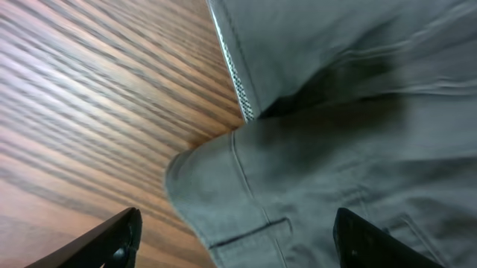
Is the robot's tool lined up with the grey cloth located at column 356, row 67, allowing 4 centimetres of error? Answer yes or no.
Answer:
No.
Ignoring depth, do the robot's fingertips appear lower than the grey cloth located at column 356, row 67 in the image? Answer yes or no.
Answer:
Yes.
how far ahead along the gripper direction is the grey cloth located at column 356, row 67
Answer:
2.0 inches.
